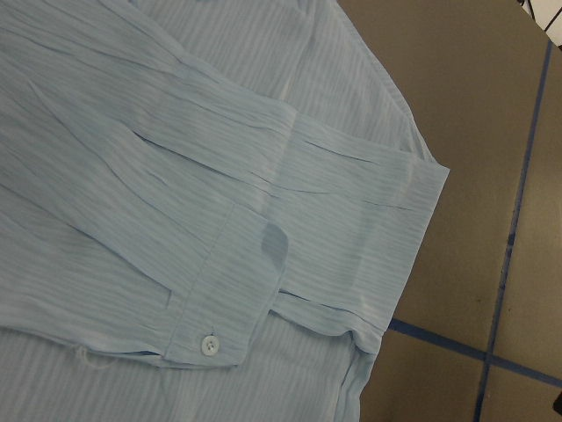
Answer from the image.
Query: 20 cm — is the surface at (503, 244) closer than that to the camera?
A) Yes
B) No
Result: B
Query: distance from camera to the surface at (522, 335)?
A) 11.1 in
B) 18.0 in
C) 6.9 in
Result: B
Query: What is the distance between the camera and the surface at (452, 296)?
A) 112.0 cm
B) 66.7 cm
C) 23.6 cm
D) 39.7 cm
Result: D
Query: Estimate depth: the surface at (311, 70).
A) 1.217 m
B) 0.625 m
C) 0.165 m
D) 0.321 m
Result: D
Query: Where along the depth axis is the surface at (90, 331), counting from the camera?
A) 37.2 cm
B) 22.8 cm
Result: B
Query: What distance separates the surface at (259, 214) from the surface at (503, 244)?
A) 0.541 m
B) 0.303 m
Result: B
